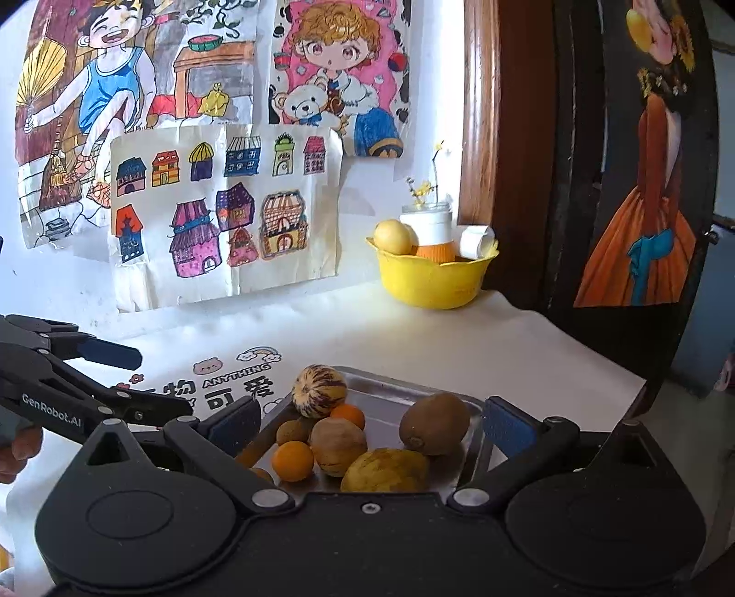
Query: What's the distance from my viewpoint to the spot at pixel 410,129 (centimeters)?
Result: 55.6 cm
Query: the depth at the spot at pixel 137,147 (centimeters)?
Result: 32.7 cm
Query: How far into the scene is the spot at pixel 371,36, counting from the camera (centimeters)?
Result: 43.6 cm
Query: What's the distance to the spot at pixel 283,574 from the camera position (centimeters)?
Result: 3.6 cm
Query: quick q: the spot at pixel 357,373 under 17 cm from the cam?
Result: no
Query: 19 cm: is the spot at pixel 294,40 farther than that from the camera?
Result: yes
